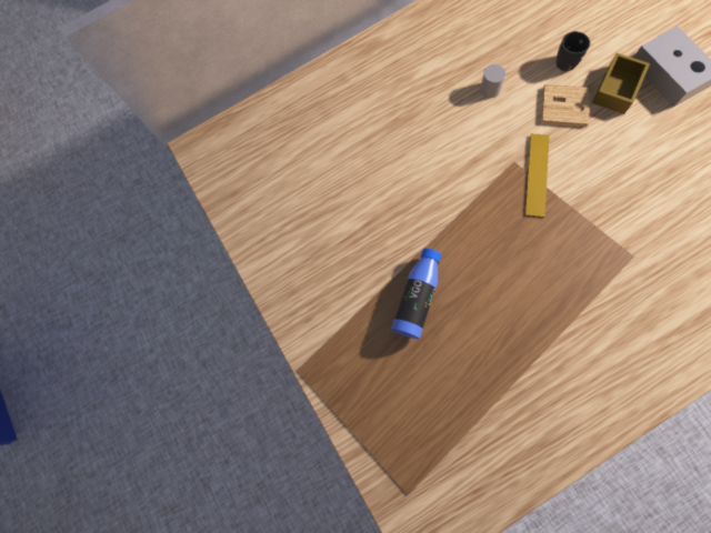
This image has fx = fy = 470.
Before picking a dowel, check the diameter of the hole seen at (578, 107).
0.7 inches

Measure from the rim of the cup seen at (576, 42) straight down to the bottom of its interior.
1.9 inches

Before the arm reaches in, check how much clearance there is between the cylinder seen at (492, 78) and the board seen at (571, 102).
2.8 inches

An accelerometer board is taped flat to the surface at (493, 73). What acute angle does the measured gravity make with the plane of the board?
90 deg

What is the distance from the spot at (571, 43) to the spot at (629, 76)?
4.5 inches

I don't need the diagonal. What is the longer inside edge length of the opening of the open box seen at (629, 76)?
2.9 inches

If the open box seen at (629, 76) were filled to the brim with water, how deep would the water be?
1.1 inches

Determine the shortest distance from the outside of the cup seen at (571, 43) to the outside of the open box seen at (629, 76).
1.8 inches

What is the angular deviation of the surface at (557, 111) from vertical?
90 deg

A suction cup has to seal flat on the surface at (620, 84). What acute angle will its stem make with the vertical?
0 deg

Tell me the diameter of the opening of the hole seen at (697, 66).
0.9 inches

